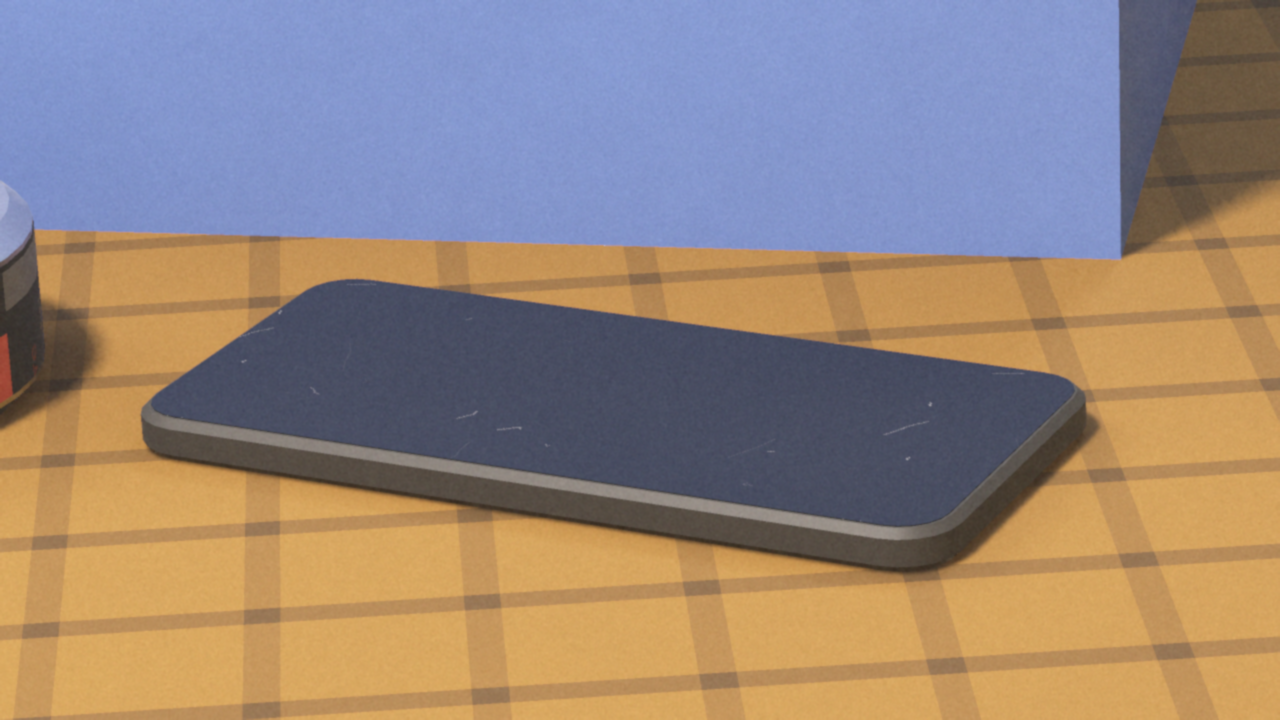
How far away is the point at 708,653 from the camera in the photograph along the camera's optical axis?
2.799ft

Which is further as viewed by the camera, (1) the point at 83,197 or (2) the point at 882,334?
(1) the point at 83,197

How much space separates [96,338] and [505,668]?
17.5 centimetres

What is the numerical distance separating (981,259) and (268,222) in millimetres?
143

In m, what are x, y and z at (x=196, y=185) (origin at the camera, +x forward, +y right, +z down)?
(1.044, -0.088, -0.035)

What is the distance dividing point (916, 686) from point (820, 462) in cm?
7.6

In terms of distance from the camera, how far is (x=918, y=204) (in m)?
1.02

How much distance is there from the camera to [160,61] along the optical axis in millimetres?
1036

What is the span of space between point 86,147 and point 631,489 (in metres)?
0.20

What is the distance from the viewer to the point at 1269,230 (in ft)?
3.36

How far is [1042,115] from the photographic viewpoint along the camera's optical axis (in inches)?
39.58

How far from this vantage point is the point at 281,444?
36.44 inches

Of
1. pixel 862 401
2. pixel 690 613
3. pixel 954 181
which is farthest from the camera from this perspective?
pixel 954 181

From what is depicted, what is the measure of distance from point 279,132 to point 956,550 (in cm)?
21.3

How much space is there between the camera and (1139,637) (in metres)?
0.85

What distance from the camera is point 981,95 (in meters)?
1.01

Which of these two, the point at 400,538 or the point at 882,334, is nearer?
the point at 400,538

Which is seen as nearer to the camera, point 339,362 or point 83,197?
point 339,362

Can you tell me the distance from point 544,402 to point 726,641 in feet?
0.30

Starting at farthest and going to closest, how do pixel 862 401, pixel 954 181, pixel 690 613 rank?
1. pixel 954 181
2. pixel 862 401
3. pixel 690 613

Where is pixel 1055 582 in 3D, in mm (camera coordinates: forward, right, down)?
(874, 69, 37)

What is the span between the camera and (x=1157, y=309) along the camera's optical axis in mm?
988

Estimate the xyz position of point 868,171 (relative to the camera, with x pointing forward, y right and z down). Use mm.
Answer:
(1016, 44, -37)
